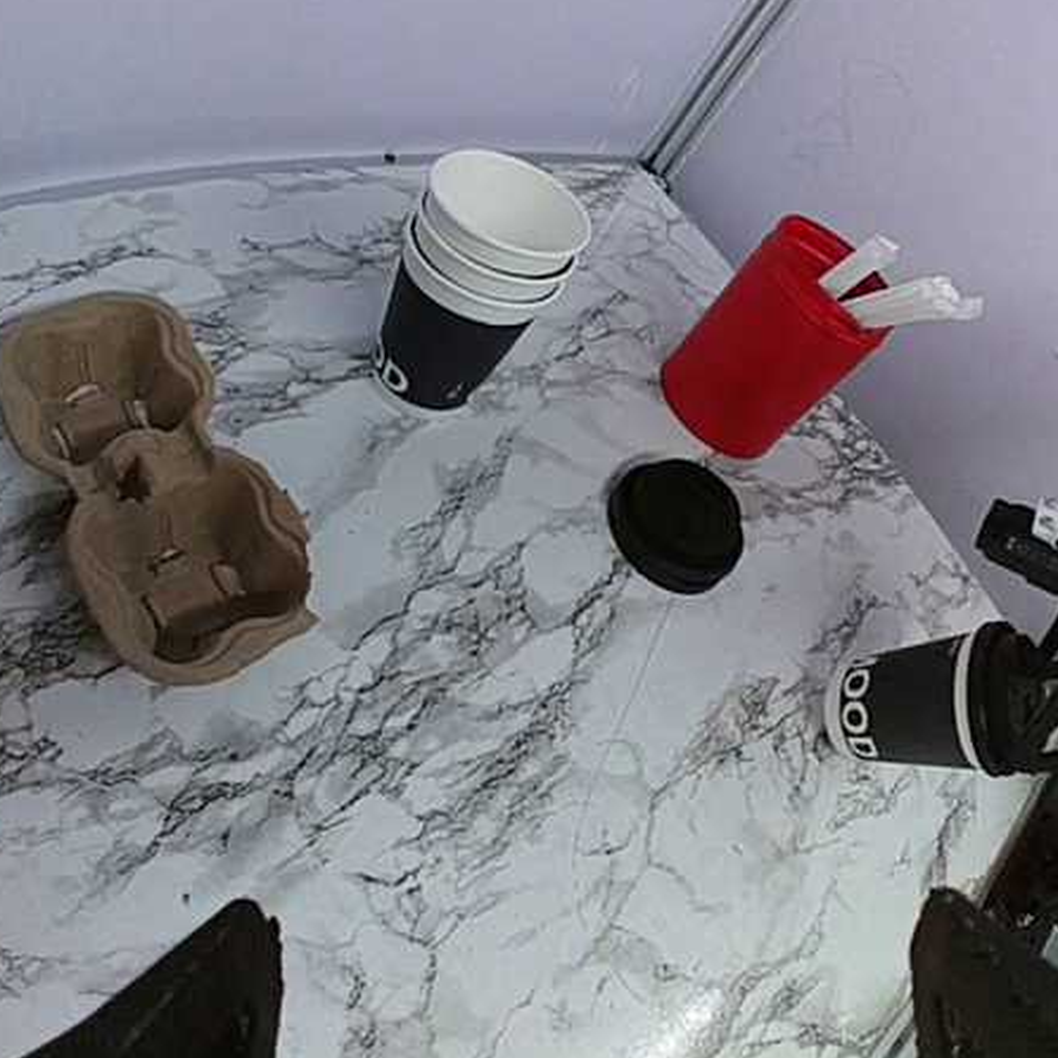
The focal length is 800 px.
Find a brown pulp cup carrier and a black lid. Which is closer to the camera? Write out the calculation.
Brown pulp cup carrier: at (183, 539), depth: about 34.6 cm
Black lid: at (674, 515), depth: about 48.6 cm
Depths: 34.6 < 48.6
Closer: brown pulp cup carrier
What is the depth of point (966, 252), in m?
0.653
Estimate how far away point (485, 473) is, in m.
0.468
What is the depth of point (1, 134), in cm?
37.5
